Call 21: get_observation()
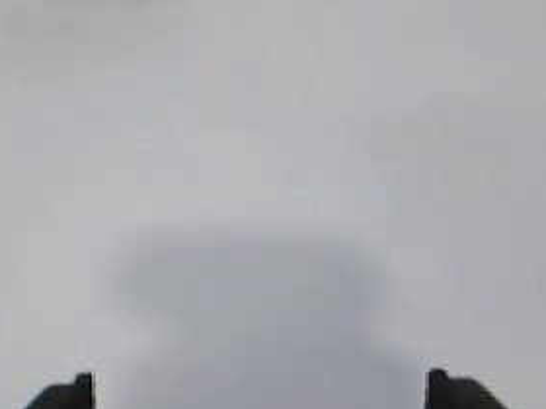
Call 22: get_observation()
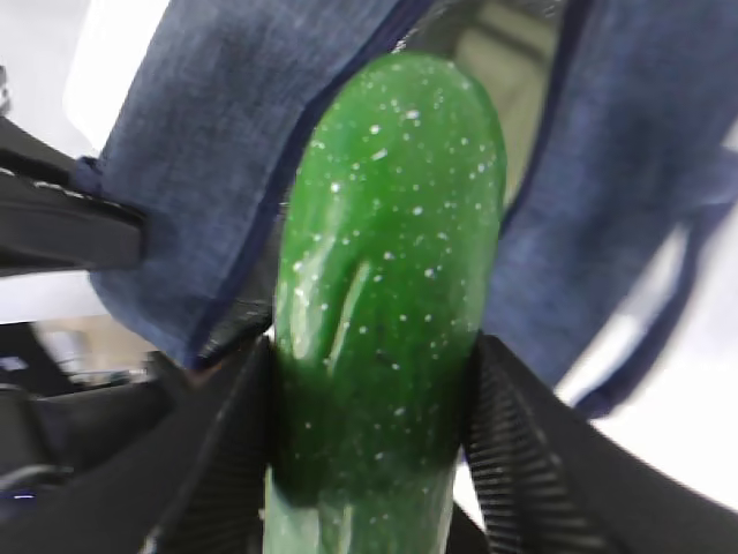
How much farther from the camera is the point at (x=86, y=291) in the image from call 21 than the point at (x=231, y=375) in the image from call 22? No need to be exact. 270 millimetres
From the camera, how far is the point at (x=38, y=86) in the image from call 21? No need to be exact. 432 millimetres
